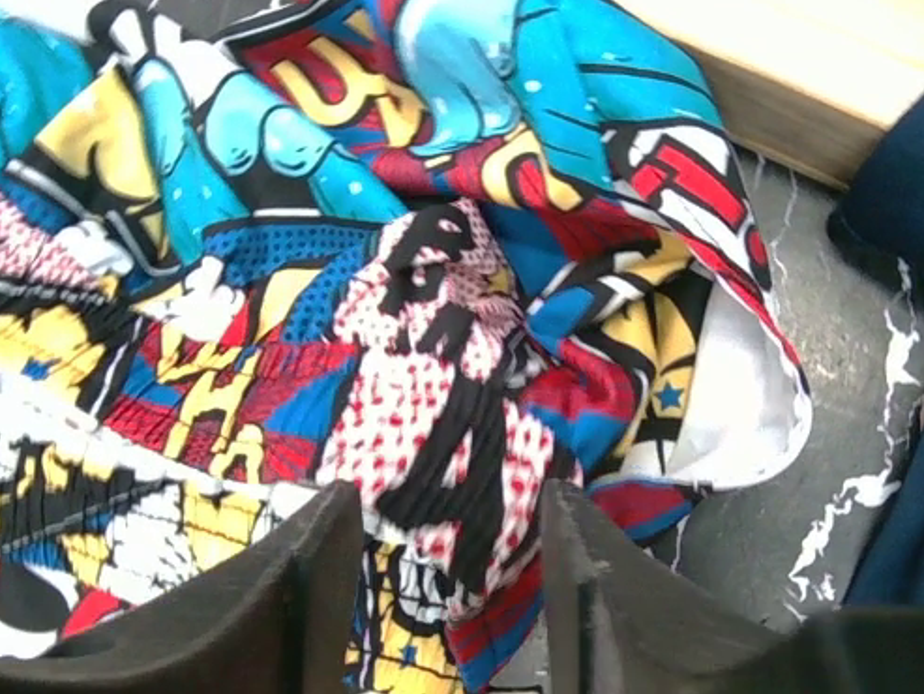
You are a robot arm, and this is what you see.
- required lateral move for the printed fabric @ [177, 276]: left
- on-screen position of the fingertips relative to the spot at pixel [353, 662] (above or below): above
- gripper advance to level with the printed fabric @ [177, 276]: 10.7 centimeters
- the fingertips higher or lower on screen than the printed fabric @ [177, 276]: lower
